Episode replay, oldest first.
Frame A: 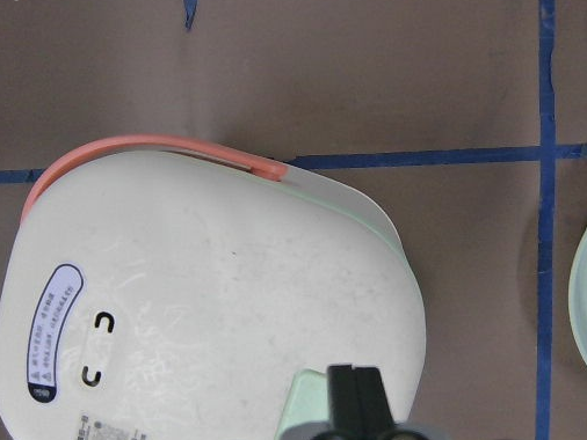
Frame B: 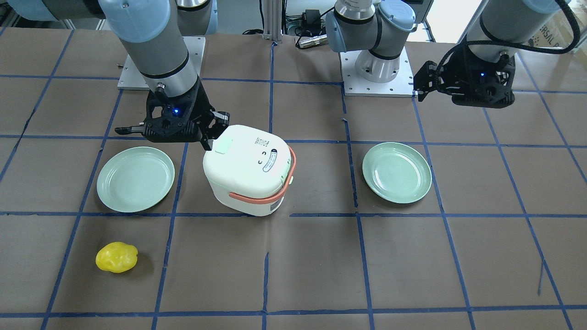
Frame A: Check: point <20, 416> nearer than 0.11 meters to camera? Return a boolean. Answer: false
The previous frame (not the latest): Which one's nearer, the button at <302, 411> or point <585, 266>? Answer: button at <302, 411>
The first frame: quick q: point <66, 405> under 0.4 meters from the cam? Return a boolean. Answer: true
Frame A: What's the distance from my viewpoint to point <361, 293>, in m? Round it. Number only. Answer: 0.21
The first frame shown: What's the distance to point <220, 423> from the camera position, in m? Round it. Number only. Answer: 0.22
